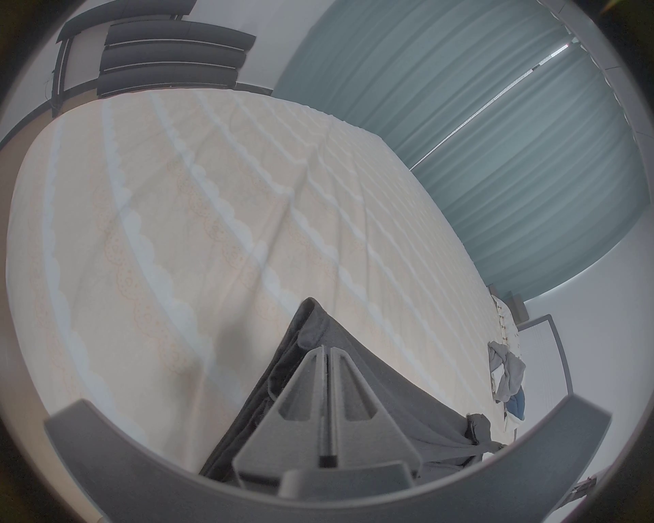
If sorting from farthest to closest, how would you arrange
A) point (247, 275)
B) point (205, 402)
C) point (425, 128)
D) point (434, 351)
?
point (425, 128), point (434, 351), point (247, 275), point (205, 402)

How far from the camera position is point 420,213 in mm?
560

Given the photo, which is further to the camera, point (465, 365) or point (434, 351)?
point (465, 365)

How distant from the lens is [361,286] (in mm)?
204

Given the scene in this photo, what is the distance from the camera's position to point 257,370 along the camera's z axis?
0.342 ft

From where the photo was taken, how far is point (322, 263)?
18.3cm

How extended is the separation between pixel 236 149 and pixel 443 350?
444 millimetres

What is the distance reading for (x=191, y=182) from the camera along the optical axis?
130mm

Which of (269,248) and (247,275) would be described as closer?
(247,275)

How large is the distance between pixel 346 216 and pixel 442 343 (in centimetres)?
28.3

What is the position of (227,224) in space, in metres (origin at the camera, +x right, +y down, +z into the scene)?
(-0.084, -0.032, 0.138)

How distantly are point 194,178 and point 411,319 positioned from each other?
0.319 meters

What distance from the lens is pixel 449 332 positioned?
0.301 m

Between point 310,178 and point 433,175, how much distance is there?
1.369 m

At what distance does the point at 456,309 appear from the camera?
38.1cm

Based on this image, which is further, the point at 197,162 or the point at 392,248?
the point at 392,248

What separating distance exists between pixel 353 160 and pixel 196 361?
0.462m

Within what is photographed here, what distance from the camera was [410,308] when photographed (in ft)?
0.813

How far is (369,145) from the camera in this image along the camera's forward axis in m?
0.633

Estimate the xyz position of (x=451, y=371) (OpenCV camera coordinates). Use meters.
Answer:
(0.231, 0.202, 0.249)

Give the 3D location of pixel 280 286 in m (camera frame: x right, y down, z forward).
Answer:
(-0.038, 0.021, 0.145)

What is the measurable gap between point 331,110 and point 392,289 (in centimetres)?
174.1

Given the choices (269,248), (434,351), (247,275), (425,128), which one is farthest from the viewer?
(425,128)
